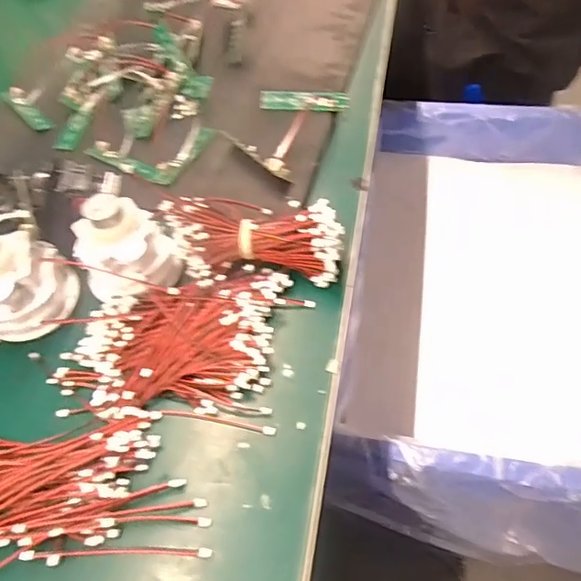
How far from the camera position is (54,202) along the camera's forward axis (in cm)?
38.3

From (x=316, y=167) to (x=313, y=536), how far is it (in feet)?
0.999

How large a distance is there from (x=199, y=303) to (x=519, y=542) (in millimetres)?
382

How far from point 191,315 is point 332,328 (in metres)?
0.103

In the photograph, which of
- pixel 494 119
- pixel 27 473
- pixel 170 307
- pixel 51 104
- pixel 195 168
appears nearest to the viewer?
pixel 27 473

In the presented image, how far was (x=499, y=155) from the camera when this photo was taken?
2.495 ft

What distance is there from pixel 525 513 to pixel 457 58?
2.188 feet

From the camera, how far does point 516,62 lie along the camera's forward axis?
791 mm

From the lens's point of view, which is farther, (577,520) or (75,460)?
(577,520)

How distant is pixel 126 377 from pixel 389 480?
0.886ft

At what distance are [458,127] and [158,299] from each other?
0.567 meters

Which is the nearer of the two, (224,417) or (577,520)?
(224,417)

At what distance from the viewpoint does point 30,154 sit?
0.488 m

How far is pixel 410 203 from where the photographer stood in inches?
29.54

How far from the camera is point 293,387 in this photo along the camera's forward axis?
0.357 m

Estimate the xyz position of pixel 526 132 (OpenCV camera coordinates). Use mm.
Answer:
(336, -225, 735)

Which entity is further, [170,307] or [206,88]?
[206,88]

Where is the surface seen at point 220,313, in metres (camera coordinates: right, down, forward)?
(-0.050, 0.017, 0.367)

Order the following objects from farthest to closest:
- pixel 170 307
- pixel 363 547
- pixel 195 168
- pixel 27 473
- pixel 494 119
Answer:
pixel 363 547, pixel 494 119, pixel 195 168, pixel 170 307, pixel 27 473

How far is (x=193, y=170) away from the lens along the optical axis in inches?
18.25

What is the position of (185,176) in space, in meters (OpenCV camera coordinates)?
(-0.094, -0.102, 0.460)

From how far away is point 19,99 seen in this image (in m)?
0.519

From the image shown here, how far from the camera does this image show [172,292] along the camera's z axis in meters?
0.373
